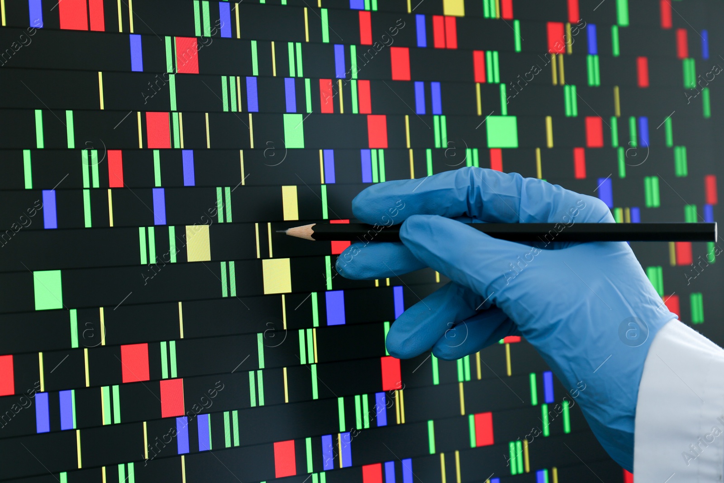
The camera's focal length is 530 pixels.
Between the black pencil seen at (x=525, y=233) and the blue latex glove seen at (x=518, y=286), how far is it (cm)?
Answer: Approximately 2.2 centimetres.
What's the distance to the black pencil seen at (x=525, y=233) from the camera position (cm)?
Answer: Depth: 21.4 centimetres.
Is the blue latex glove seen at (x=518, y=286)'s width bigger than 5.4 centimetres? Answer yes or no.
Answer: yes
